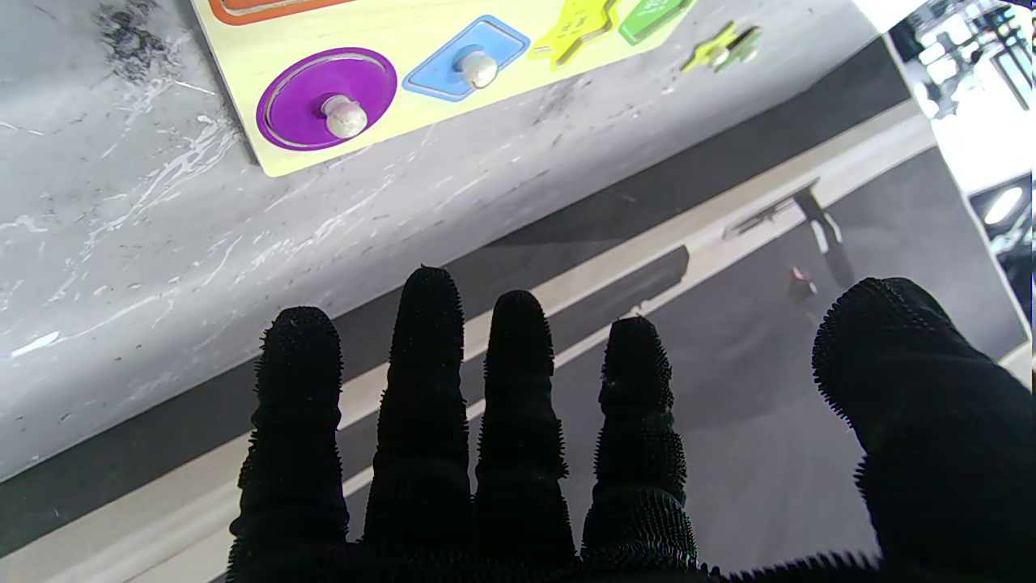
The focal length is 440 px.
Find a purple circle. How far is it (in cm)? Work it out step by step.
Location: (350, 71)
Endpoints: (262, 131), (392, 66)
Apparent size = √((392 − 262)² + (131 − 66)²) = 145 px
Actual size ≈ 4.9 cm
Distance from the camera = focal length × actual size ÷ apparent size = 440 × 4.9 ÷ 145 = 14.9 cm
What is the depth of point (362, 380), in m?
0.47
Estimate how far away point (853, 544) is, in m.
0.65
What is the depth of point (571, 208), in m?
0.58
